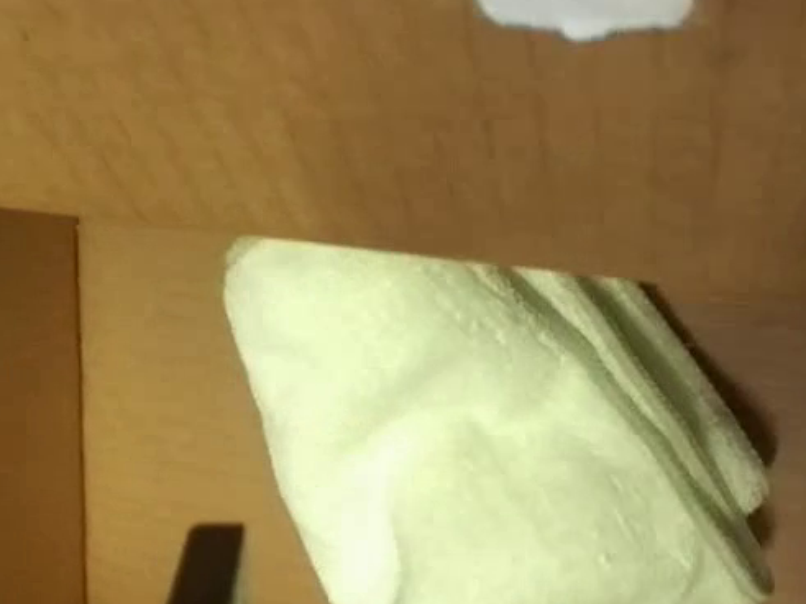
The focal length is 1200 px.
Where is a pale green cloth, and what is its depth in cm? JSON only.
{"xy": [506, 462], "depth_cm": 37.0}
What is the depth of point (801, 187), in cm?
17.3
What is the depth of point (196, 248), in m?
0.430
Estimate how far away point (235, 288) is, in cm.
36.7
